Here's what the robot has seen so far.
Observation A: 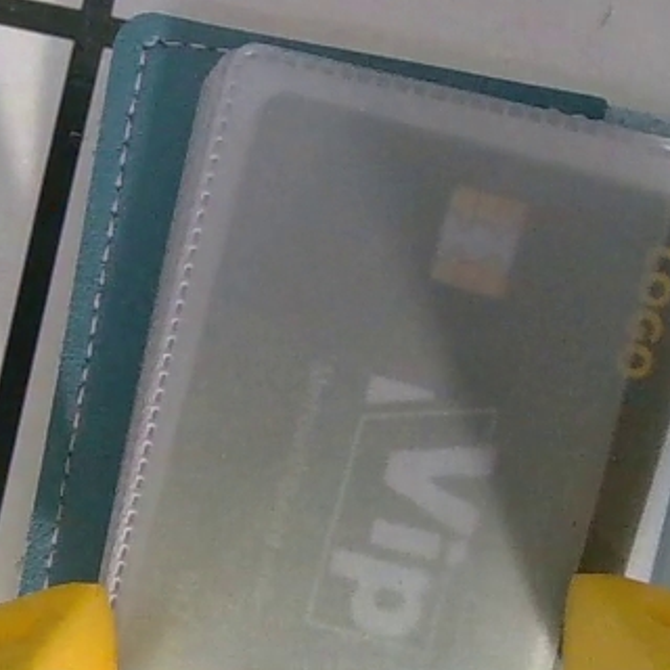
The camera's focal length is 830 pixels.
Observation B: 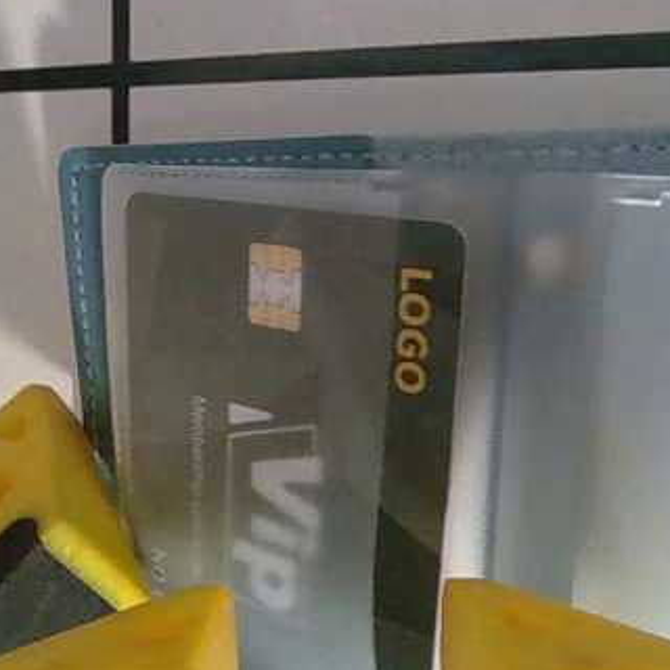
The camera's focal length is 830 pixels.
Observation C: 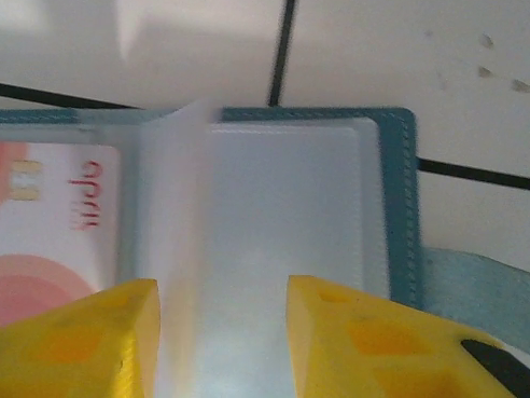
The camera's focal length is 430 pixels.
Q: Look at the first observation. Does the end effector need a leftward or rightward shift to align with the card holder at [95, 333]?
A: left
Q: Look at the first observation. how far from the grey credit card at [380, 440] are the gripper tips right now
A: 0.021 m
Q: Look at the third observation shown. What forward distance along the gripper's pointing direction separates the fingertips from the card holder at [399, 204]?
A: 0.035 m
